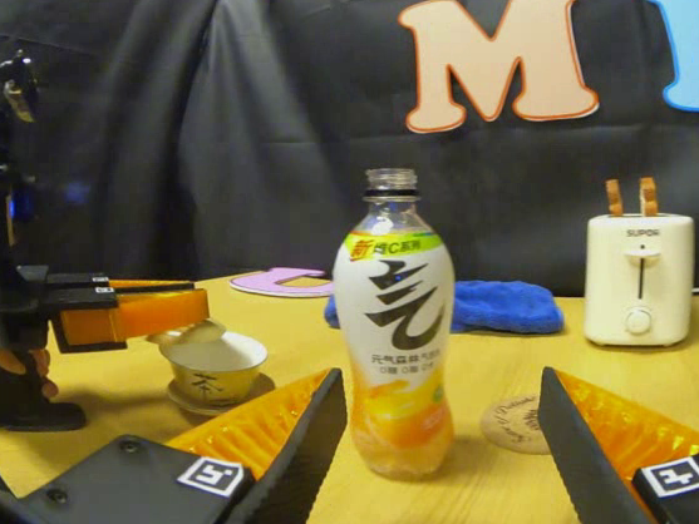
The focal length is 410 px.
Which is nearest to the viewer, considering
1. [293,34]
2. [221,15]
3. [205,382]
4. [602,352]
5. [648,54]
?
[205,382]

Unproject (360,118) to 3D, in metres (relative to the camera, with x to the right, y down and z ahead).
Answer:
(0.016, -0.382, 0.893)

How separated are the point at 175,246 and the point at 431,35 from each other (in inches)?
41.49

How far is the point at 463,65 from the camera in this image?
722mm

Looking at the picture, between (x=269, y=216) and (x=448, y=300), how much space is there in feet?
3.144

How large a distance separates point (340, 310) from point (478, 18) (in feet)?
2.725

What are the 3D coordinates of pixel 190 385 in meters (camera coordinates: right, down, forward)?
(-0.134, 0.116, 0.298)

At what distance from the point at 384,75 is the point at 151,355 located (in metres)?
0.802

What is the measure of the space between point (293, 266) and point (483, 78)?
0.712 meters

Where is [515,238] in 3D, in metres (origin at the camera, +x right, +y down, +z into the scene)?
(0.321, -0.047, 0.730)

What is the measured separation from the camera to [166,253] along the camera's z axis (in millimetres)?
1227

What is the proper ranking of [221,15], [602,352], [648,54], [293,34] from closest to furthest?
[602,352], [648,54], [293,34], [221,15]

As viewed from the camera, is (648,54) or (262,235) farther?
(262,235)

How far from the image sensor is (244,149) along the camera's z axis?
1134mm

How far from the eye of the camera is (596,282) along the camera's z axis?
0.402 metres

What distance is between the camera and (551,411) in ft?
0.402

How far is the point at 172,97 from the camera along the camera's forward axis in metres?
1.175

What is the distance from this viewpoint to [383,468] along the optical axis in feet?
0.748

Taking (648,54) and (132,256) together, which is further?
(132,256)

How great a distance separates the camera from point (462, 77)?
73.1cm

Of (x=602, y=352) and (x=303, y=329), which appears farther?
(x=303, y=329)

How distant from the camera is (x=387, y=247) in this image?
0.642ft

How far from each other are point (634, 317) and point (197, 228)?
4.029ft
